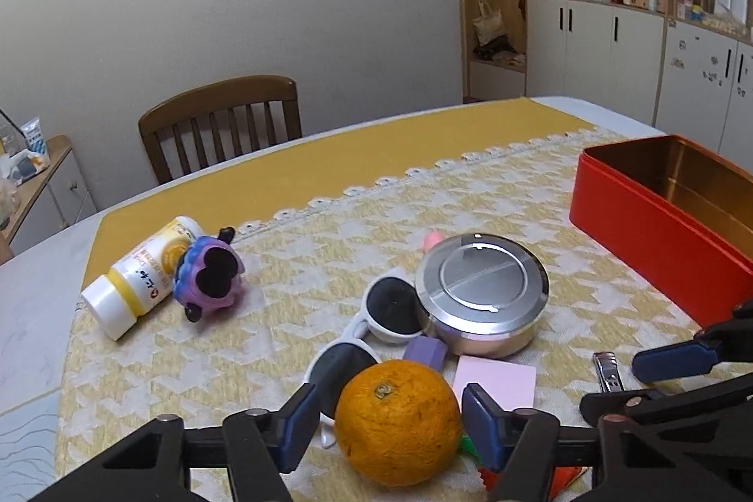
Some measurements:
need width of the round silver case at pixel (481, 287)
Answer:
Best guess: 7.2 centimeters.
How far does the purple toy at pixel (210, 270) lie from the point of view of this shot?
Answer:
Roughly 23.8 centimeters.
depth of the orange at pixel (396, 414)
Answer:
The depth is 14.6 centimeters.
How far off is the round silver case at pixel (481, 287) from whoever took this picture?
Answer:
It's about 21.5 centimeters away.
